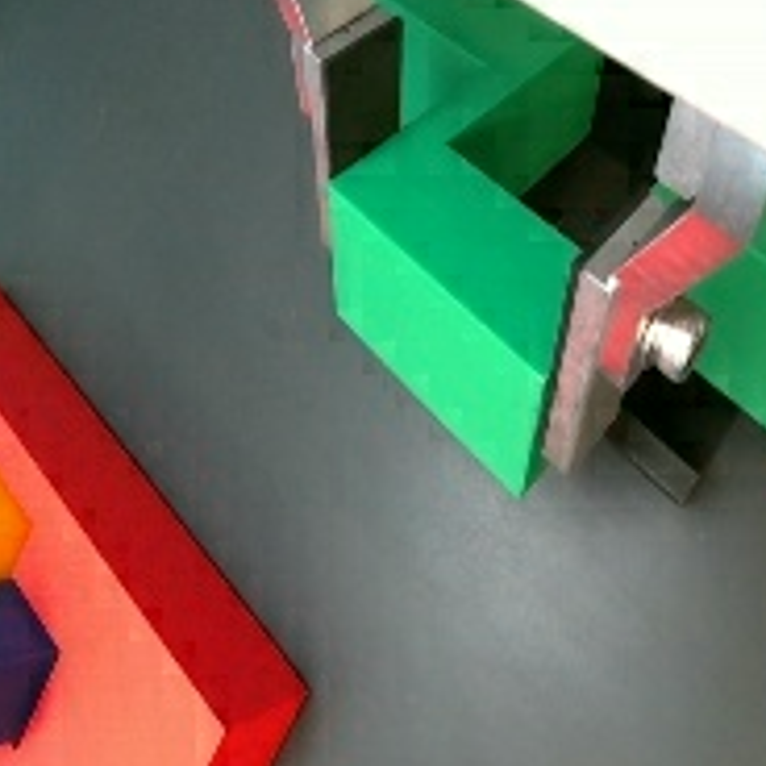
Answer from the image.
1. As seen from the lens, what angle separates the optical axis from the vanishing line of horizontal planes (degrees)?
approx. 64°
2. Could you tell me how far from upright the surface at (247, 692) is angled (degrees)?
approx. 0°
